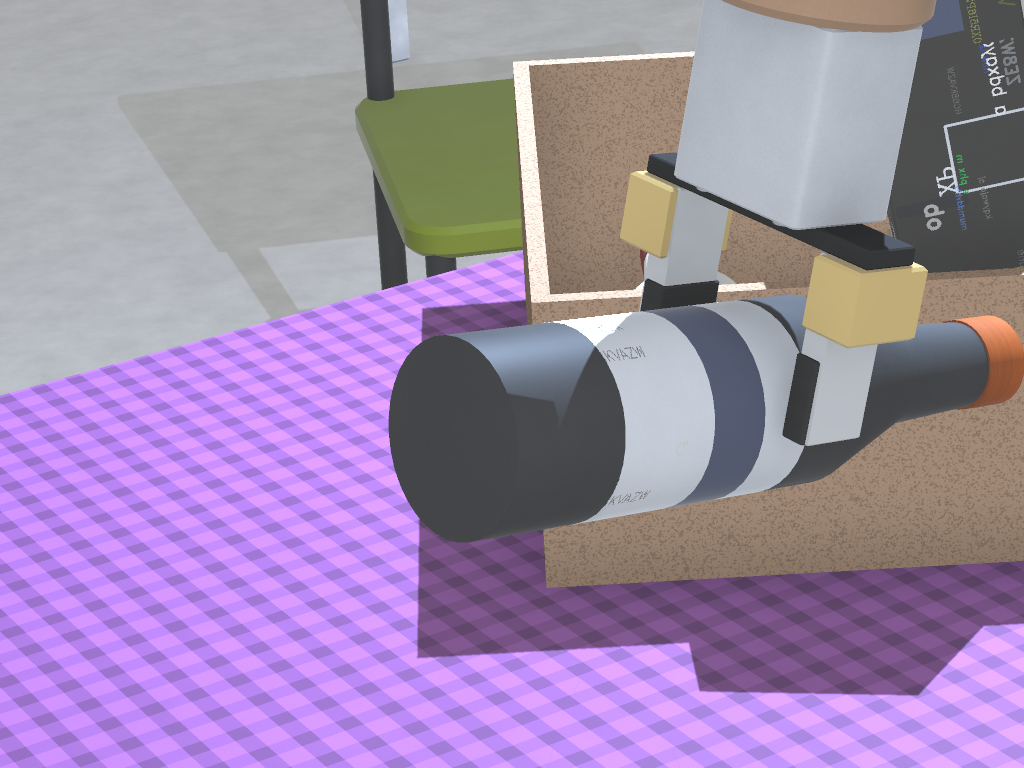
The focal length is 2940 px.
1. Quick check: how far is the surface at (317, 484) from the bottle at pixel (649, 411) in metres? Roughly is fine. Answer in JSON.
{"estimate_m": 0.41}
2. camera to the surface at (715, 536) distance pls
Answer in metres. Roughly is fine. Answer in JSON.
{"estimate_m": 1.14}
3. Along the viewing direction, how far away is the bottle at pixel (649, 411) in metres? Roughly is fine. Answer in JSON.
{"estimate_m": 0.85}
